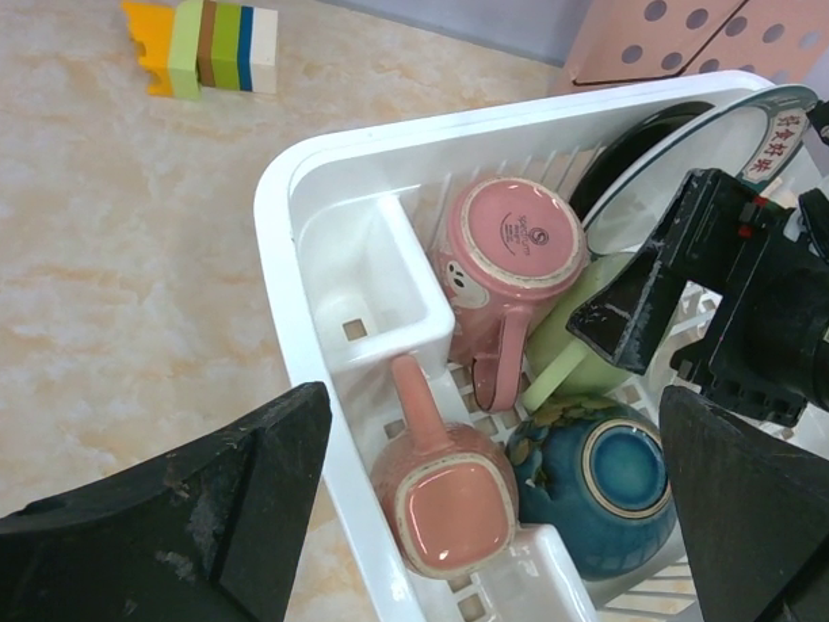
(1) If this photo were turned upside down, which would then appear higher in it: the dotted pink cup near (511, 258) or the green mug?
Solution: the green mug
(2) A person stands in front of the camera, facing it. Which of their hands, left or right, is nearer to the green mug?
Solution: left
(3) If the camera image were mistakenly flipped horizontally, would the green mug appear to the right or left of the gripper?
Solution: left
